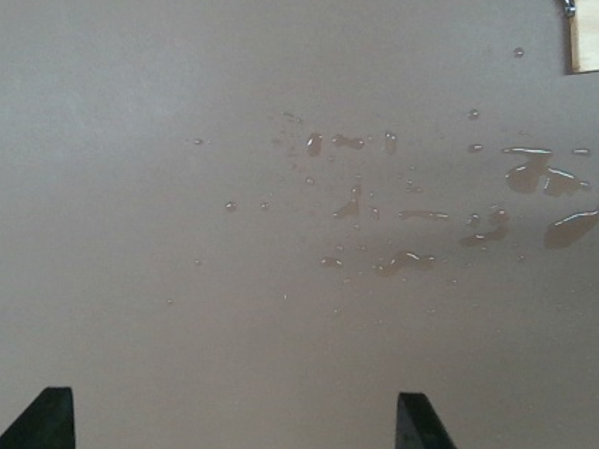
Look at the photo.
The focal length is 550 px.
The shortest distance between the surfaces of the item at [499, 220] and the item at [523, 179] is 2.5 cm.
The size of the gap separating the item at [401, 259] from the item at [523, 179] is 11.4 cm.
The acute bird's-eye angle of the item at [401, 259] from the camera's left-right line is 9°.
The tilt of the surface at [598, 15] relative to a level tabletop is 4°.
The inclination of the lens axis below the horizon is 79°.
